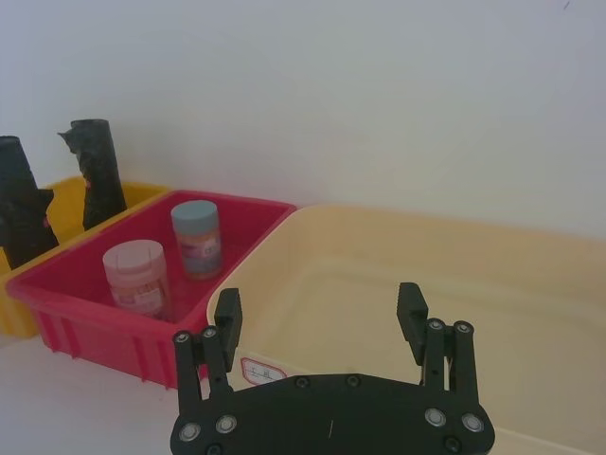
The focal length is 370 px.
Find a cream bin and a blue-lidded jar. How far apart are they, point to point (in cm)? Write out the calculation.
Cream bin: at (427, 220), depth ≈ 40.0 cm
Blue-lidded jar: at (195, 238), depth ≈ 39.8 cm
Difference in the image plane ≈ 24.9 cm
Depth difference = 40.0 - 39.8 = 0.2 cm
Straight-line distance = √(difference in the image plane² + depth difference²) = √(24.9² + 0.2²) = 24.9 cm
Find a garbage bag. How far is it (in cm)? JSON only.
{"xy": [94, 174], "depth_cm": 45.0}
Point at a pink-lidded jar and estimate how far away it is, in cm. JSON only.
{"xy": [138, 276], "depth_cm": 31.1}
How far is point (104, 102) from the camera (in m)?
0.493
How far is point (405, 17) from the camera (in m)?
0.342
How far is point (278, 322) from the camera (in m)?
0.373
